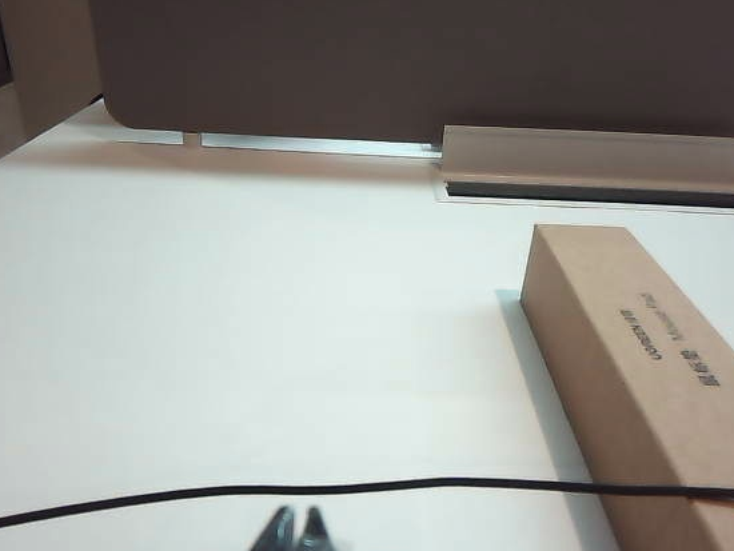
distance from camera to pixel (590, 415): 0.318 metres.
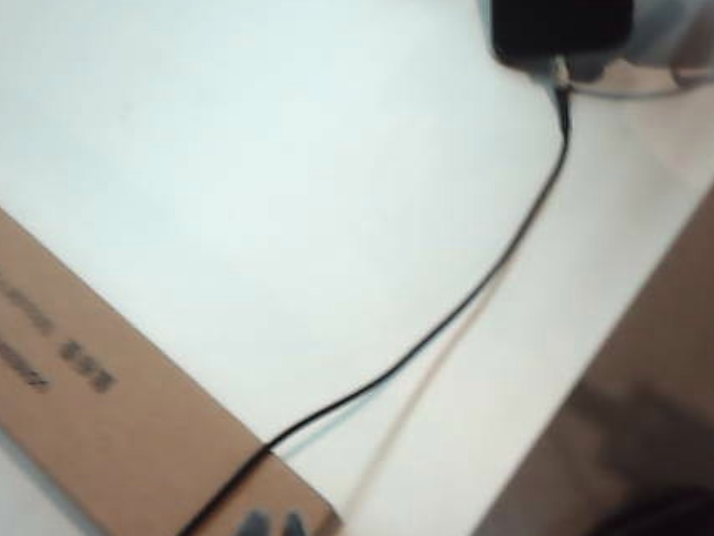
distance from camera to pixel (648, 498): 1.086 metres.
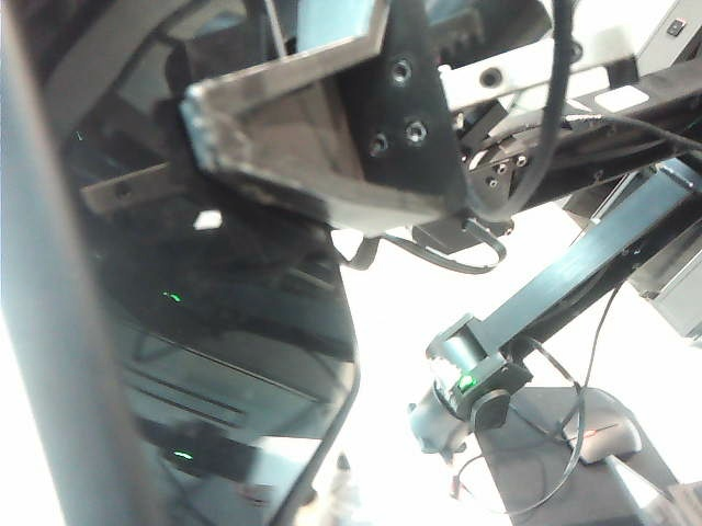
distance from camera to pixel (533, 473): 0.534 metres.
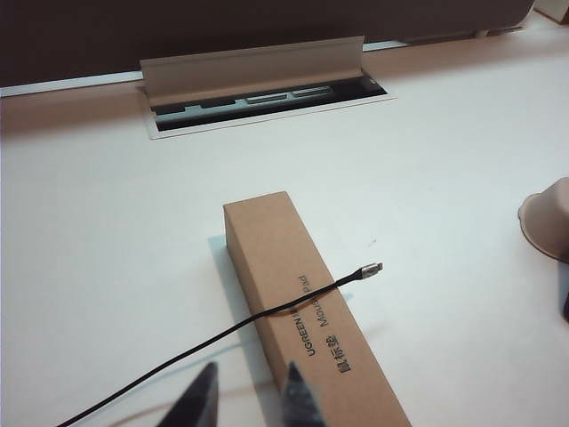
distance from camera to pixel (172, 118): 0.585 metres.
